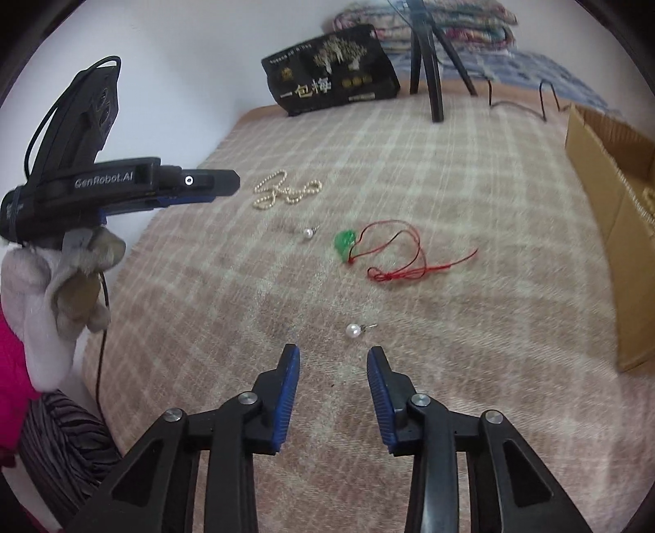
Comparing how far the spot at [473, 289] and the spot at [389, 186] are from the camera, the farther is the spot at [389, 186].
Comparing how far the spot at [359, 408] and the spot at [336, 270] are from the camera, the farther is the spot at [336, 270].
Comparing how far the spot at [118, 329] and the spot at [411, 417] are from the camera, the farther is the spot at [118, 329].
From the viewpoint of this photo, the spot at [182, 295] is 24.1 centimeters away.
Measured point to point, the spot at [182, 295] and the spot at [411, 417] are 25.4 centimeters apart.
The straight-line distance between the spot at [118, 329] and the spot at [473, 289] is 43.1 centimeters.
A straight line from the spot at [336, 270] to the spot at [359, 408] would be 9.6 centimeters long.
